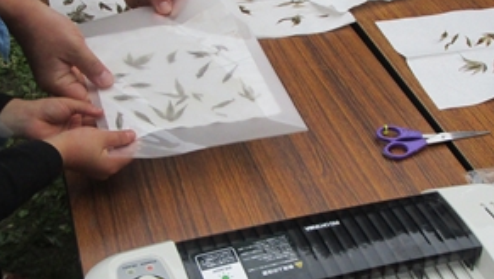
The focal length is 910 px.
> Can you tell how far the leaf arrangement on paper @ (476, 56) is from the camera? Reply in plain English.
It's 129.5 cm away.
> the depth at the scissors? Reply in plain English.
Roughly 114.0 cm.
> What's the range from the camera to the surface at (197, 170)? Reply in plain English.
Estimated at 109.5 cm.
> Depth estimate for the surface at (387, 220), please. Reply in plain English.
92.5 cm or so.
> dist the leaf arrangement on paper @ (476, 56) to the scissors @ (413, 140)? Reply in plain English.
It comes to 22.7 cm.
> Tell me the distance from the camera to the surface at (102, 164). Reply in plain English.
102.6 cm or so.
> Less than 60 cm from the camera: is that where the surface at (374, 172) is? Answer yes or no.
No.
